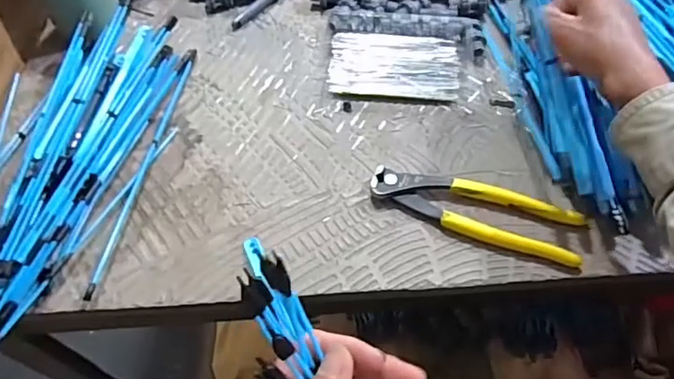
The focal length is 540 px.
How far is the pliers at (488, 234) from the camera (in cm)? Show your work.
Opposite edges: (371, 196), (580, 256)
Real span across the view ≈ 17.2 cm
Apparent span = √((580 − 371)² + (256 − 196)²) = 217 px
Depth = focal length × real span / apparent span = 540 × 17.2 / 217 = 42.8 cm
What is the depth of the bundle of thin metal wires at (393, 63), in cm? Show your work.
Opposite edges: (329, 62), (460, 71)
Real span across the view ≈ 12.9 cm
Apparent span = √((460 − 329)² + (71 − 62)²) = 131 px
Depth = focal length × real span / apparent span = 540 × 12.9 / 131 = 53.2 cm
